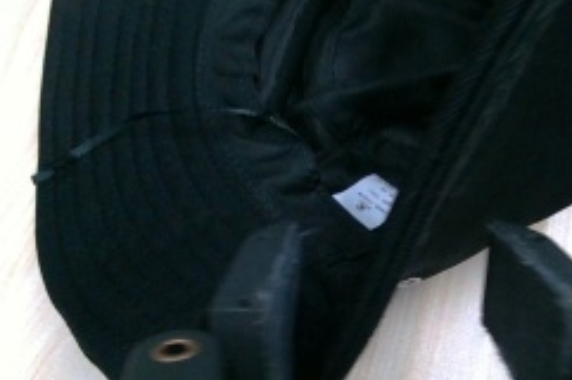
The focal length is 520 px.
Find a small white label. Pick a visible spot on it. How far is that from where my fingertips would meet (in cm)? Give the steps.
Where the fingertips would meet: at (393, 264), depth: about 11.4 cm
Small white label: at (364, 200), depth: about 20.6 cm
Ahead = object depth - fingertip depth = 20.6 - 11.4 = 9.2 cm
Right of the fingertips: about -0.4 cm
Down from the fingertips: about -1.9 cm
Distance = sqrt(ahead^2 + right^2 + down^2) = sqrt(9.2^2 + (-0.4)^2 + (-1.9)^2) = 9.4 cm
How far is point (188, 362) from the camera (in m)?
0.067
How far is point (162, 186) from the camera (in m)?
0.211
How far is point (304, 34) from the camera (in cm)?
24.5
